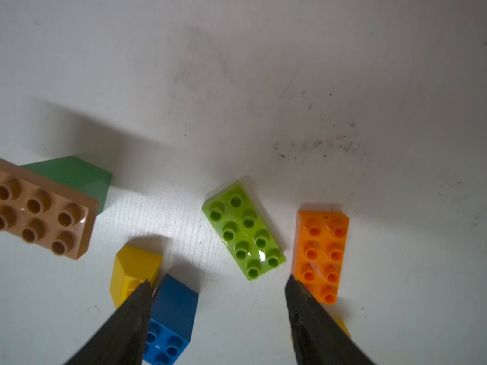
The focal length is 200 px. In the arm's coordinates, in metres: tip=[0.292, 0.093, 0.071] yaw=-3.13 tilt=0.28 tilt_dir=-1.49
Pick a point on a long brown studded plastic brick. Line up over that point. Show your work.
Long brown studded plastic brick: at (27, 206)
Going straight down, the gripper lands at: (217, 233)
Offset right in the image ≈ -0.092 m
Offset up in the image ≈ 0.036 m
Image right, in the arm's axes = (cos(yaw), sin(yaw)) = (cos(-3.13), sin(-3.13)) = (-1.000, -0.012)
Image up, in the arm's axes = (-sin(yaw), cos(yaw)) = (0.012, -1.000)
Move = offset right × image right + offset up × image up = -0.092 × (-1.000, -0.012) + 0.036 × (0.012, -1.000) = (0.092, -0.035) m
Target = tip + move = (0.292, 0.093) + (0.092, -0.035) = (0.384, 0.058) m
Length of the move = √(0.092² + (-0.035)²) = 0.098 m
Lined up to begin with (within 0.02 m)? 0.098 ≥ 0.02, so no
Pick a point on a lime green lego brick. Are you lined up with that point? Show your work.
Lime green lego brick: at (230, 210)
Going straight down, the gripper lands at: (217, 233)
Offset right in the image ≈ 0.009 m
Offset up in the image ≈ 0.021 m
Image right, in the arm's axes = (cos(yaw), sin(yaw)) = (cos(-3.13), sin(-3.13)) = (-1.000, -0.012)
Image up, in the arm's axes = (-sin(yaw), cos(yaw)) = (0.012, -1.000)
Move = offset right × image right + offset up × image up = 0.009 × (-1.000, -0.012) + 0.021 × (0.012, -1.000) = (-0.009, -0.021) m
Target = tip + move = (0.292, 0.093) + (-0.009, -0.021) = (0.283, 0.072) m
Length of the move = √((-0.009)² + (-0.021)²) = 0.023 m
Lined up (within 0.02 m)? 0.023 ≥ 0.02, so no
